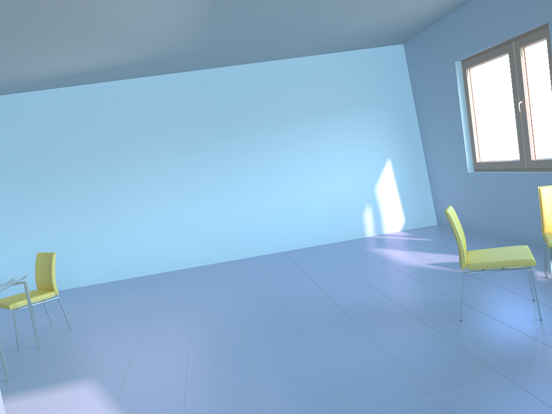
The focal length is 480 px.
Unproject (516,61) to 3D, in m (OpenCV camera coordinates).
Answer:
(2.25, -1.36, 4.48)

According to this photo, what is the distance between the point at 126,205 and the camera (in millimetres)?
6054

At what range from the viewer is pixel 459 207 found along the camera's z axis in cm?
583

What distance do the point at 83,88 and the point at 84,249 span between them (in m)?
2.03

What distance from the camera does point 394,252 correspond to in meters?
5.27

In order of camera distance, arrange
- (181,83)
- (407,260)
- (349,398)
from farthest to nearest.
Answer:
1. (181,83)
2. (407,260)
3. (349,398)

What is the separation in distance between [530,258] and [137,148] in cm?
467

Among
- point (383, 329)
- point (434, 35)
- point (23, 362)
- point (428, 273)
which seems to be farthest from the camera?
point (434, 35)

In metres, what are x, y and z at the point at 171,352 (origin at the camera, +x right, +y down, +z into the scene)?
(-0.72, 1.01, 3.30)

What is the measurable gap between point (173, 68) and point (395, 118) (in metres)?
2.99

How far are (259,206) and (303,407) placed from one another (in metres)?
4.05

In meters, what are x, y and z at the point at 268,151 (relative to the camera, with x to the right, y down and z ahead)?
(-0.10, -0.72, 6.24)

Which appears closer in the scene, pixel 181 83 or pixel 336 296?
pixel 336 296

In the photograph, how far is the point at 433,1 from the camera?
15.5 ft

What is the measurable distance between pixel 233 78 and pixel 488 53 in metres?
3.05

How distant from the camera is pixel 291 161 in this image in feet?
20.6

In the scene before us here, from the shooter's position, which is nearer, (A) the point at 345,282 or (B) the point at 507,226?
(A) the point at 345,282

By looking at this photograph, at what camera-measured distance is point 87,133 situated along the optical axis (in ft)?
19.5

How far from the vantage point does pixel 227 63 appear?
6047 millimetres

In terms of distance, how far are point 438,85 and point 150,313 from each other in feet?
13.9

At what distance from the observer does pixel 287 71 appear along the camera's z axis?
6342 millimetres

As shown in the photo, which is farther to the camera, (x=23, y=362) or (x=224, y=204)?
(x=224, y=204)

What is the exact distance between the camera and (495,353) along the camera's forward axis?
255cm
